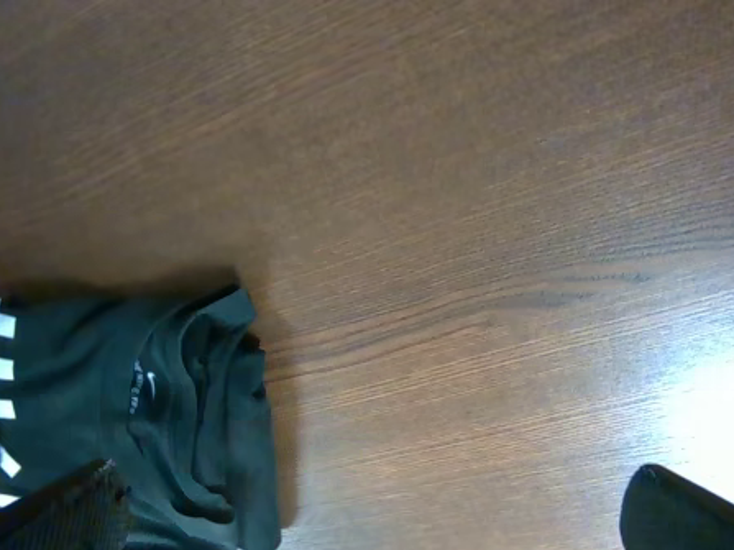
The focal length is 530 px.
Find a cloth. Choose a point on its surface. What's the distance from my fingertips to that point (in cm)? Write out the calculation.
Where the fingertips would meet: pixel (373, 489), depth ≈ 9.5 cm
Cloth: pixel (119, 380), depth ≈ 36.3 cm
Forward = object depth − fingertip depth = 36.3 − 9.5 = 26.8 cm
Right of the fingertips ≈ -17.5 cm
Down from the fingertips ≈ 2.4 cm
Total distance = √(forward² + right² + down²) = √(26.8² + (-17.5)² + 2.4²) = 32.1 cm
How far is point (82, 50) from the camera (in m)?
0.35
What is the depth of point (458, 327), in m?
0.34
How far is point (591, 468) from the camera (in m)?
0.35
